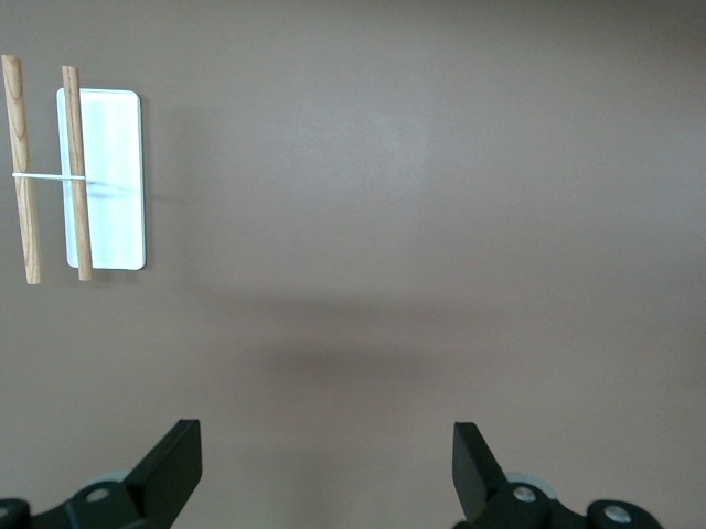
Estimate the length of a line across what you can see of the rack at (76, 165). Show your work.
Actual span ≈ 23.5 cm
Opposite edges: (69, 67), (89, 277)
Span in pixels = √((89 - 69)² + (277 - 67)²) = 211 px
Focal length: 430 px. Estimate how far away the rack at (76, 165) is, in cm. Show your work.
Distance = focal length · actual span / span in pixels = 430 · 23.5 / 211 = 47.9 cm
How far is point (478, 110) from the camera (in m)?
0.57
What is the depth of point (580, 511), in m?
0.66
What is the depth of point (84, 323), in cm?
61.2
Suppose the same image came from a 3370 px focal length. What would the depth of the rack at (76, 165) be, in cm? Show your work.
Distance = focal length · actual span / span in pixels = 3370 · 23.5 / 211 = 375.3 cm
